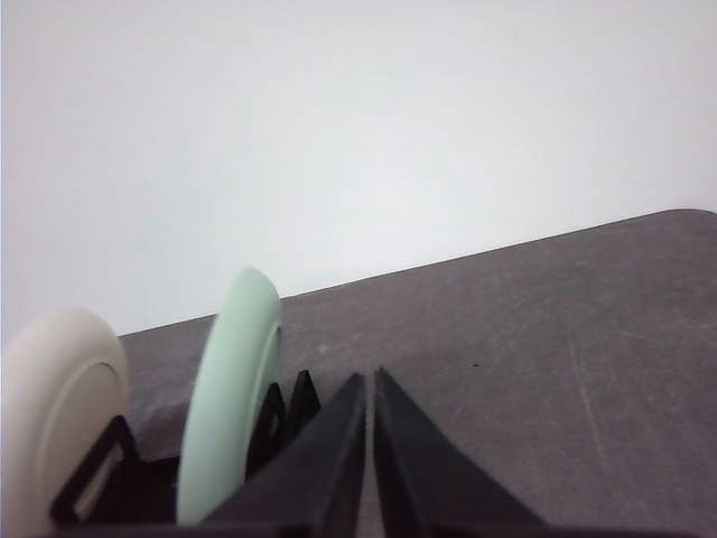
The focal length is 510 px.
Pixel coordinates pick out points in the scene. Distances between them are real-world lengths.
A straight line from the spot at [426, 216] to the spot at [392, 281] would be 10.8 cm long.
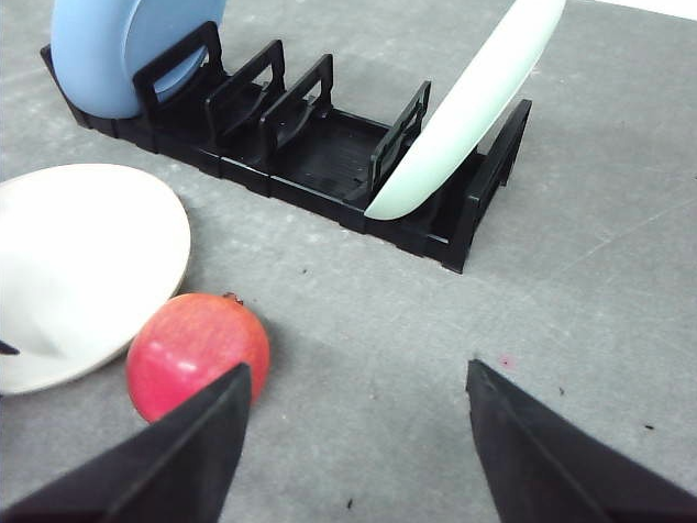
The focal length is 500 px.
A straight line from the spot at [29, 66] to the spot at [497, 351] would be 57.7 cm long.
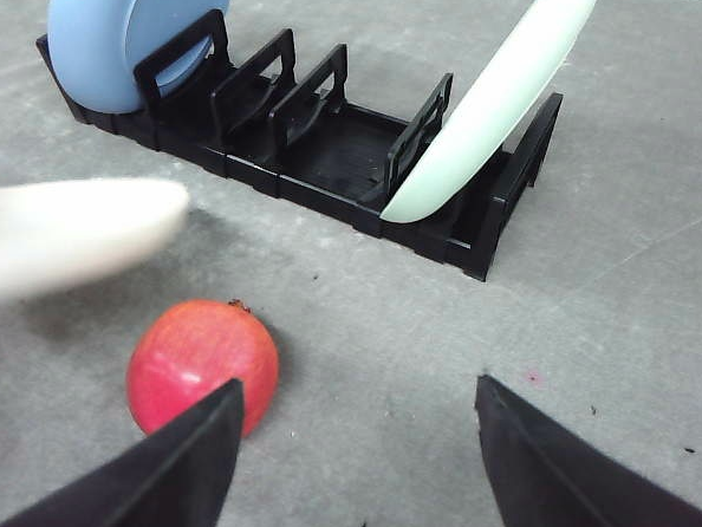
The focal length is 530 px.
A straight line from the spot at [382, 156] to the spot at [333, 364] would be 19.0 cm long.
